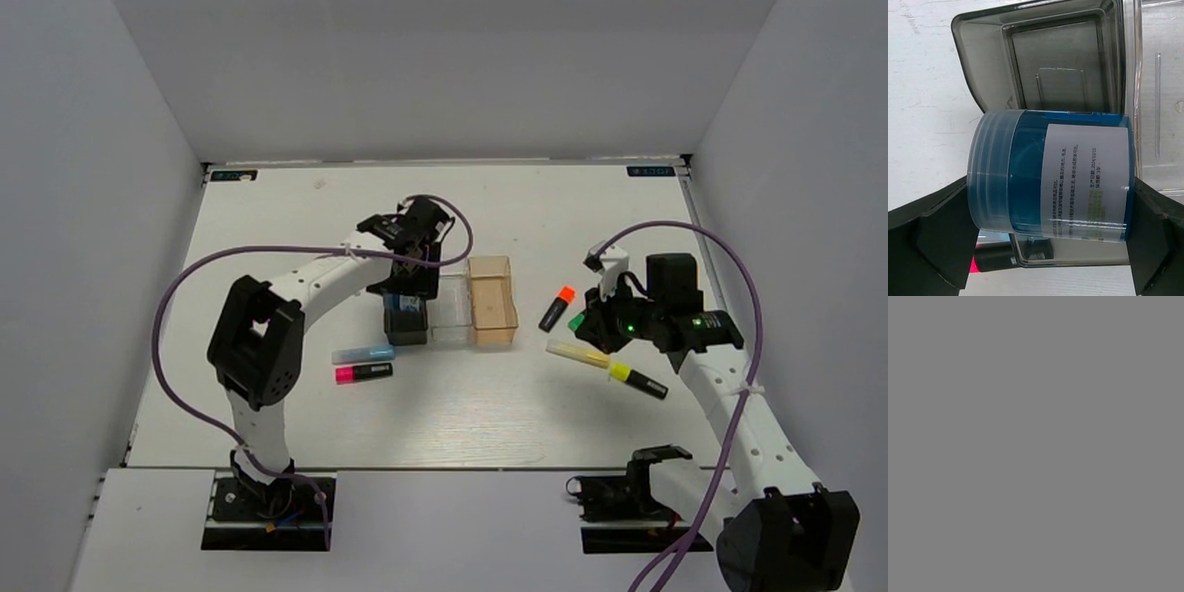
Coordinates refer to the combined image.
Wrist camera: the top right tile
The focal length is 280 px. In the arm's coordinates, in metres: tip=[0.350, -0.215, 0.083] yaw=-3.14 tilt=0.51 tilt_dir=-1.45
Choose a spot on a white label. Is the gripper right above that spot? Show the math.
White label: pixel (1054, 178)
Going straight down, the gripper lands at: (1052, 176)
Error right in the image ≈ 0.004 m
Error up in the image ≈ 0.017 m
Image right, in the arm's axes = (cos(yaw), sin(yaw)) = (cos(-3.14), sin(-3.14)) = (-1.000, -0.002)
Image up, in the arm's axes = (-sin(yaw), cos(yaw)) = (0.002, -1.000)
Move = error right * image right + error up * image up = 0.004 * (-1.000, -0.002) + 0.017 * (0.002, -1.000) = (-0.004, -0.017) m
Goal = tip + move = (0.350, -0.215) + (-0.004, -0.017) = (0.346, -0.232) m
Length of the move = sqrt((-0.004)^2 + (-0.017)^2) = 0.017 m
Lined up (within 0.02 m)? 0.017 < 0.02, so yes
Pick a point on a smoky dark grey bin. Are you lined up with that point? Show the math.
Smoky dark grey bin: pixel (1047, 45)
Going straight down, the gripper lands at: (1052, 176)
Error right in the image ≈ -0.010 m
Error up in the image ≈ 0.065 m
Image right, in the arm's axes = (cos(yaw), sin(yaw)) = (cos(-3.14), sin(-3.14)) = (-1.000, -0.002)
Image up, in the arm's axes = (-sin(yaw), cos(yaw)) = (0.002, -1.000)
Move = error right * image right + error up * image up = -0.010 * (-1.000, -0.002) + 0.065 * (0.002, -1.000) = (0.010, -0.065) m
Goal = tip + move = (0.350, -0.215) + (0.010, -0.065) = (0.360, -0.280) m
Length of the move = sqrt(0.010^2 + (-0.065)^2) = 0.066 m
Lined up (within 0.02 m)? 0.066 >= 0.02, so no
